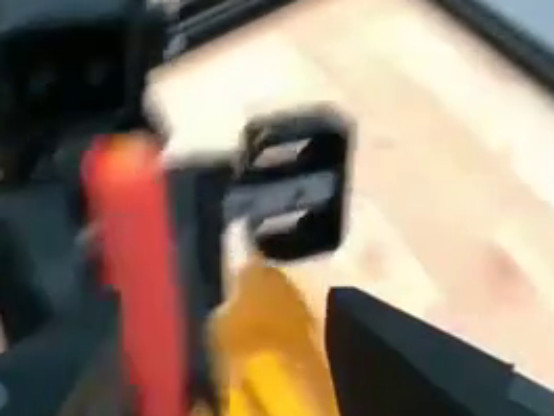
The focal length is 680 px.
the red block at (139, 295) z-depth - 6.1 inches
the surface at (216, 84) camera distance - 25.1 inches
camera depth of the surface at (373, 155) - 21.4 inches
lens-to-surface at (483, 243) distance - 18.6 inches
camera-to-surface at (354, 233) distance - 19.7 inches
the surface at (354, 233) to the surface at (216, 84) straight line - 8.8 inches
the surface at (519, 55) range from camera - 22.1 inches
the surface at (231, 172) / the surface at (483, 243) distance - 10.9 inches
